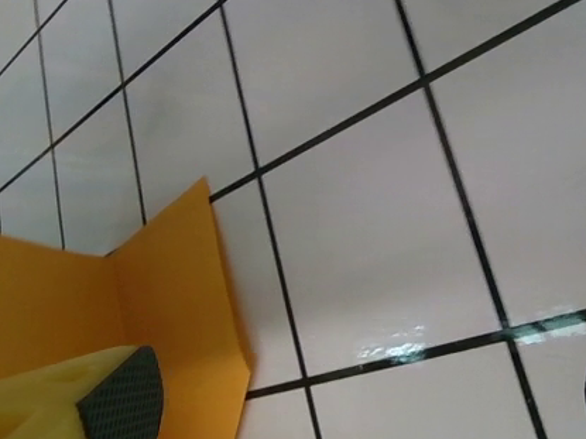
remaining end effector advance to the paper at [171, 288] (cm)?
Roughly 17.9 centimeters
The paper at [171, 288] sits on which side of the fingers, left or right?
Left
